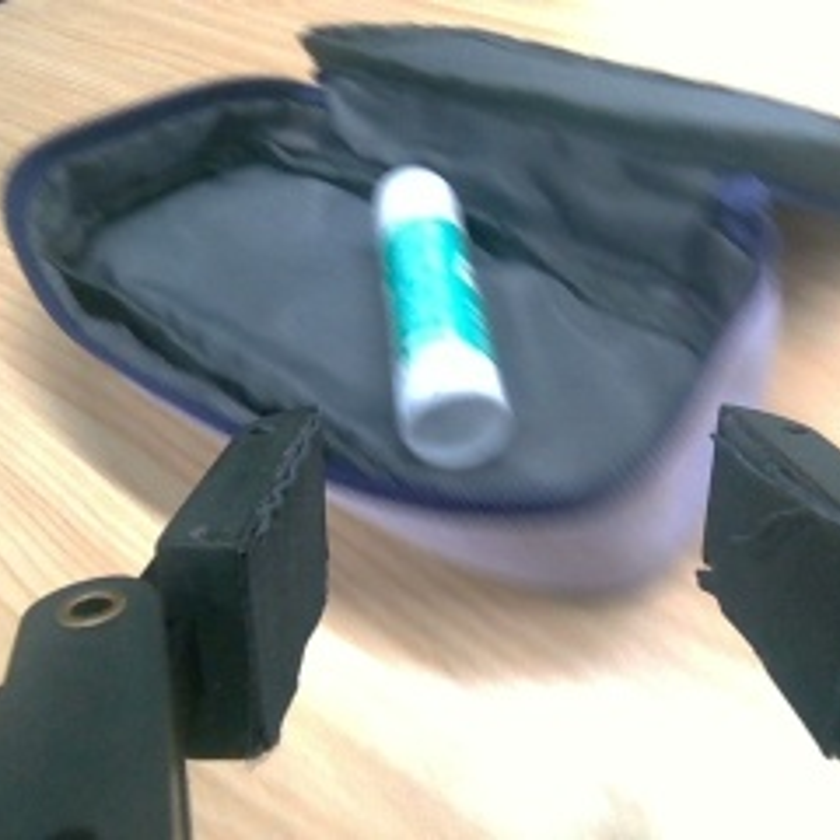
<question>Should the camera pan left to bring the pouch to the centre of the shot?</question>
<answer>yes</answer>
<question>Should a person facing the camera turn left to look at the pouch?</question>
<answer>no</answer>
